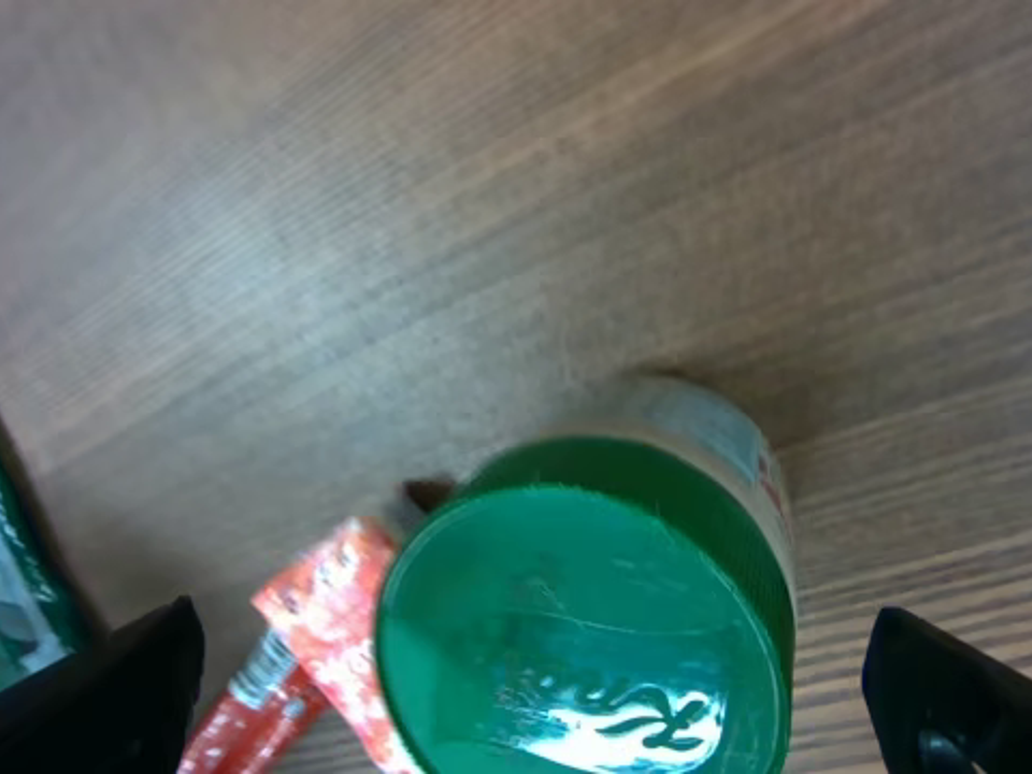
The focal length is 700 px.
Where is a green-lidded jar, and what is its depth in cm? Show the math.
Position in the image: (590, 615)
Edge pixels: (390, 576), (792, 576)
Span in pixels = 792 − 390 = 402 px
Real span ≈ 6.1 cm
Distance = focal length × real span / span in pixels = 700 × 6.1 / 402 = 10.6 cm
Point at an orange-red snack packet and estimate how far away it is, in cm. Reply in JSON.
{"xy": [317, 603], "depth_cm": 18.9}
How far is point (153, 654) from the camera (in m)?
0.083
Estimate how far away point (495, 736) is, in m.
0.109
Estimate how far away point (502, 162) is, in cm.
17.7
